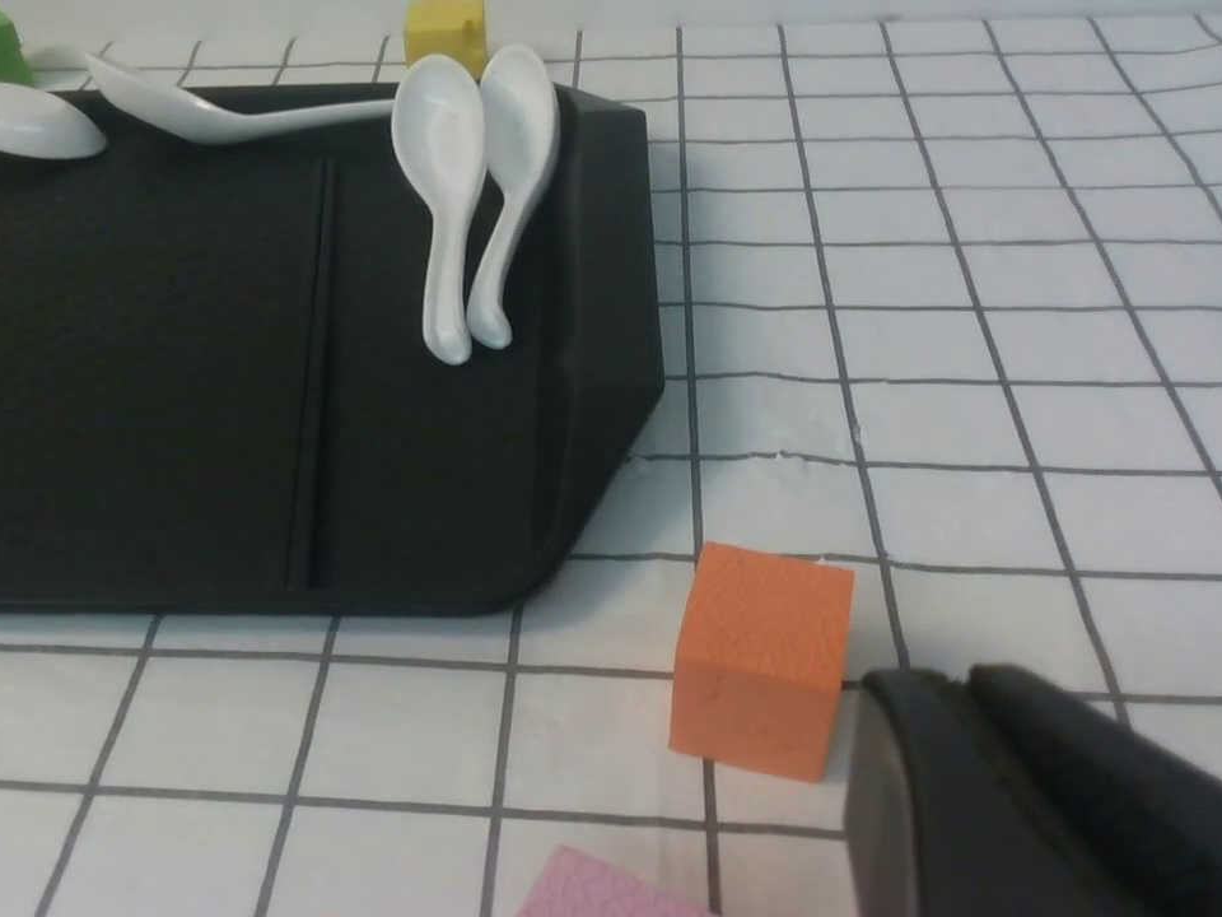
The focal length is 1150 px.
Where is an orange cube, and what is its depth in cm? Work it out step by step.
Location: (770, 603)
Edge pixels: (739, 766), (781, 556)
Size in the image = sqrt((781 - 739)^2 + (766 - 556)^2) = 214 px
Actual size ≈ 4.8 cm
Depth = focal length * actual size / size in the image = 1150 * 4.8 / 214 = 25.8 cm
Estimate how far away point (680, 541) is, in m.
0.312
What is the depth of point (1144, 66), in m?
0.490
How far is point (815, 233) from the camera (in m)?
0.417
